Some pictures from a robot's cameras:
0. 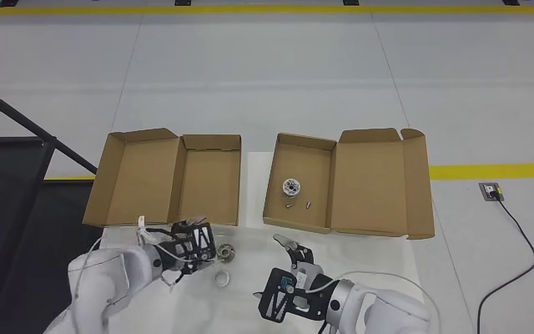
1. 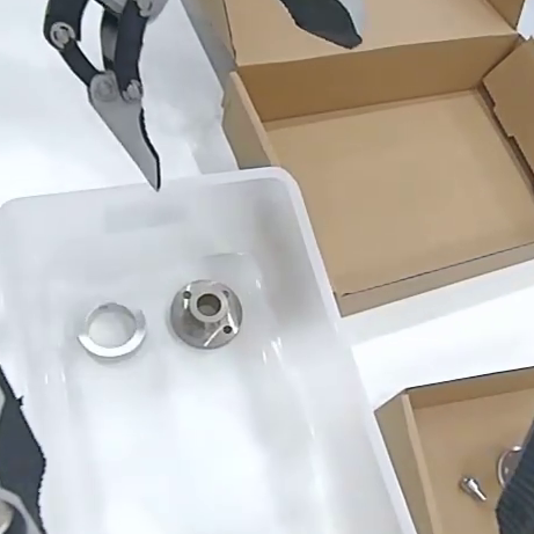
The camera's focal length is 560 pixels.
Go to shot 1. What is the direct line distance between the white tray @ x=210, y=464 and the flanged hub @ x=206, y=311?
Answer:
0.113 m
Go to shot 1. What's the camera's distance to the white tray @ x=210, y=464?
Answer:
0.400 m
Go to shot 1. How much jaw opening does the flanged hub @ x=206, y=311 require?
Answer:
0.054 m
